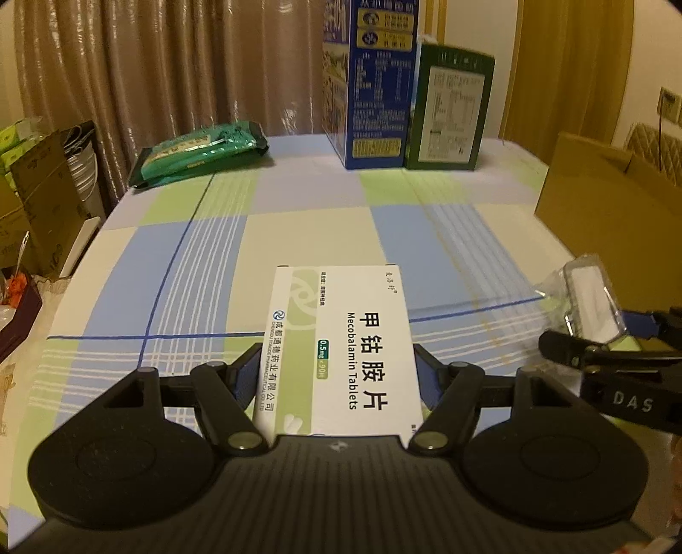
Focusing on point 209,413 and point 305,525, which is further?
point 209,413

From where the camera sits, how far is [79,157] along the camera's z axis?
88.1cm

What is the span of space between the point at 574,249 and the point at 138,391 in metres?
0.43

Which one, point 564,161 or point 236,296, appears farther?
point 564,161

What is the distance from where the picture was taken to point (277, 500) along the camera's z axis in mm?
44

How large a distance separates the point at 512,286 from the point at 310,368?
24.1 cm

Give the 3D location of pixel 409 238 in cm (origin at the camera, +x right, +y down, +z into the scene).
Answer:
(7.5, -3.6, 33.2)

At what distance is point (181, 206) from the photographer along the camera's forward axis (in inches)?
14.60

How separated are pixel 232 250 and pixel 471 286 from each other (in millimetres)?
237

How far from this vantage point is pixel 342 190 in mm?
405

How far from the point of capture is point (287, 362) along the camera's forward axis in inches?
5.14

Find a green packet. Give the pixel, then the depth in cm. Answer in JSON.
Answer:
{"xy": [200, 154], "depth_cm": 41.7}

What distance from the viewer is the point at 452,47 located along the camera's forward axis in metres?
0.33

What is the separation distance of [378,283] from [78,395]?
0.803 ft

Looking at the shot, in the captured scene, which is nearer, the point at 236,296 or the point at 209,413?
the point at 209,413

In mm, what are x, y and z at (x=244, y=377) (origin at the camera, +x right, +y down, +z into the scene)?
(-35, 39, 111)

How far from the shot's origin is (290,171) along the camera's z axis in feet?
1.46

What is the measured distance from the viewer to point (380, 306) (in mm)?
153
